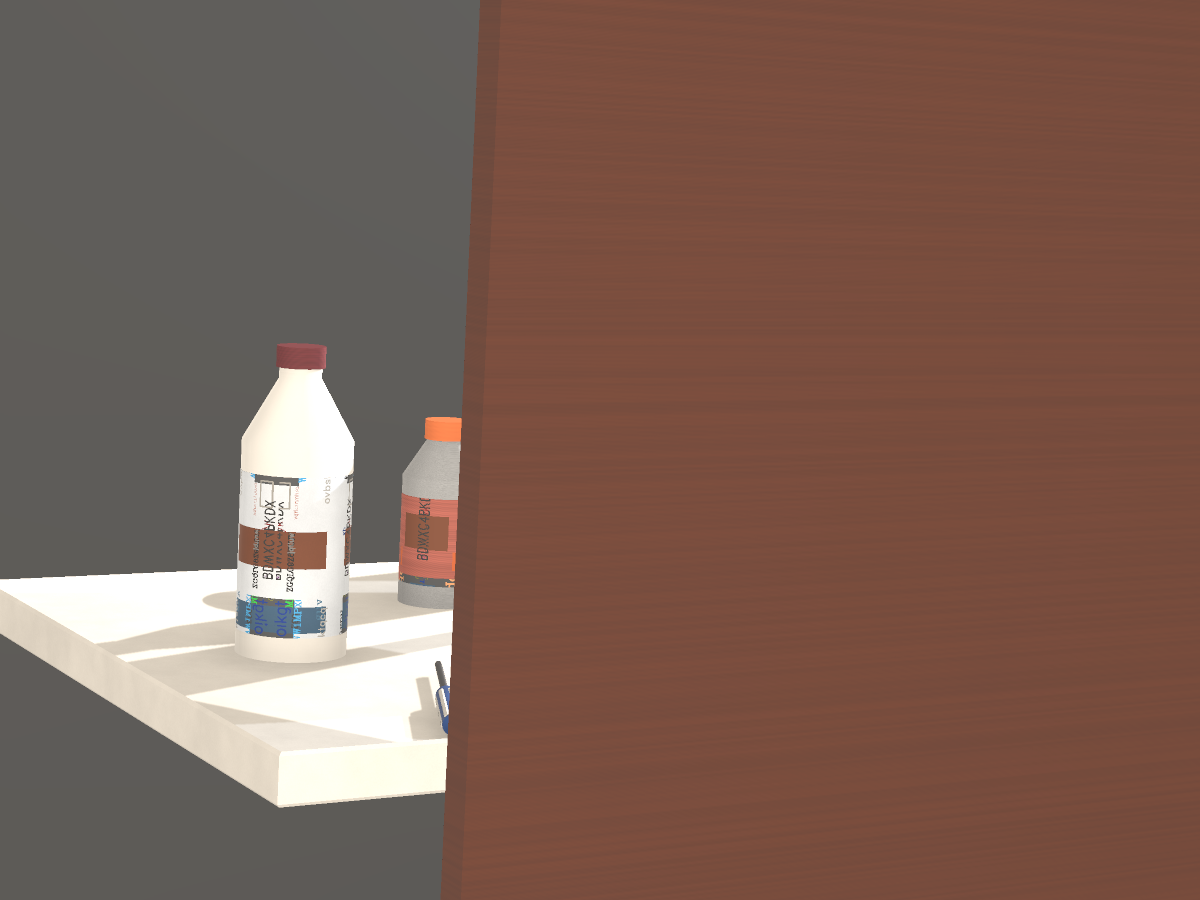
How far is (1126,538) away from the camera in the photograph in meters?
1.397

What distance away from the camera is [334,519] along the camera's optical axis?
165.4cm

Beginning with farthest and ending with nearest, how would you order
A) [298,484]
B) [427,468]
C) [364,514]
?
[364,514] > [427,468] > [298,484]

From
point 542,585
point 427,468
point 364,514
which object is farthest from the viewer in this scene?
point 364,514

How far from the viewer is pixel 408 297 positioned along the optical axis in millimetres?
2333

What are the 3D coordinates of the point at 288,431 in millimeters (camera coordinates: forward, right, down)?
(1641, -186, -11)

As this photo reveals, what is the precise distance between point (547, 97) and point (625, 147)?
1.79 inches

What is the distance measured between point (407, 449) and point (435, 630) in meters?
0.591

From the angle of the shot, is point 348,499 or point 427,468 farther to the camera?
point 427,468

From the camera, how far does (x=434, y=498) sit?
6.037 ft

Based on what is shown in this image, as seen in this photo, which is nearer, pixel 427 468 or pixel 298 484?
pixel 298 484

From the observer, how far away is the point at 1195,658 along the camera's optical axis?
143.2 centimetres

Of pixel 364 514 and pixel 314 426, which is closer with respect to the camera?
pixel 314 426

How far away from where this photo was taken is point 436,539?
1.843m

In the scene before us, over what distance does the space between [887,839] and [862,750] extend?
0.163 ft

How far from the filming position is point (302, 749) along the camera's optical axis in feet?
4.728

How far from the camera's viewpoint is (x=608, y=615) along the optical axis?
1.249 metres

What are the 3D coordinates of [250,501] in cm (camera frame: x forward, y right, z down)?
(165.2, -21.0, 3.1)

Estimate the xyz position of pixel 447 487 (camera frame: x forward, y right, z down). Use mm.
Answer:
(1839, -102, 25)

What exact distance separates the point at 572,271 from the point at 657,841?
27.2 centimetres

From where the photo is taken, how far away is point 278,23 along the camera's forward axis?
224.0cm

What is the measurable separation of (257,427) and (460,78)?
2.452 ft

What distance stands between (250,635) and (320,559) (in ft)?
0.209
